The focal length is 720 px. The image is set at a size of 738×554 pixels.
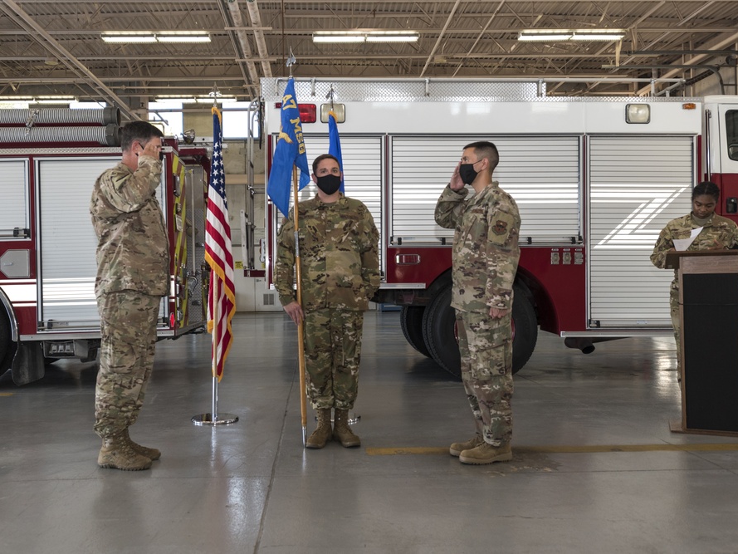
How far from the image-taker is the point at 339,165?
4.80m

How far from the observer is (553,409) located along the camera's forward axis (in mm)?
5939

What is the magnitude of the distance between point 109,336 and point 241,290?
59.2 feet

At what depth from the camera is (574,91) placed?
2085cm

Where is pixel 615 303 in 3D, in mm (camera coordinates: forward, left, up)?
(7130, -2460, -265)

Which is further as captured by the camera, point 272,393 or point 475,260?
point 272,393

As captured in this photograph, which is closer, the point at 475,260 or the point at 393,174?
the point at 475,260

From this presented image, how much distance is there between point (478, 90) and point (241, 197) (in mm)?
16124

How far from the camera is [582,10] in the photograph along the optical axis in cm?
1509

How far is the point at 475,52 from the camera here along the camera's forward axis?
18.0 metres

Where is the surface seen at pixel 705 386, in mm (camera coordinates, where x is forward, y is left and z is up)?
(4925, -2325, -758)

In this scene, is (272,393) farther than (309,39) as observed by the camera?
No

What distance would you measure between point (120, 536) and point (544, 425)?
3211mm

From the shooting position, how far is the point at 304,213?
4.79 m

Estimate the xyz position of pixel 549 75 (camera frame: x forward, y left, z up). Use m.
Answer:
(19.52, -4.93, 5.47)

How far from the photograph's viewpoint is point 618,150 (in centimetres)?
718

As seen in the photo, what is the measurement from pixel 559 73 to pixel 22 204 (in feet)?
50.9

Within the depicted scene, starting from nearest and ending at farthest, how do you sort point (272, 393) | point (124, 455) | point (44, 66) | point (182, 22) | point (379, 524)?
point (379, 524)
point (124, 455)
point (272, 393)
point (182, 22)
point (44, 66)

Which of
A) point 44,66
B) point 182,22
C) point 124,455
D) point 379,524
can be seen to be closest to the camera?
point 379,524

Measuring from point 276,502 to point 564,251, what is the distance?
14.6 feet

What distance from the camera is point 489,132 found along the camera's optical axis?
280 inches

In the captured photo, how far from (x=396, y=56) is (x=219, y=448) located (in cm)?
1354

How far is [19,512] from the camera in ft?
11.8
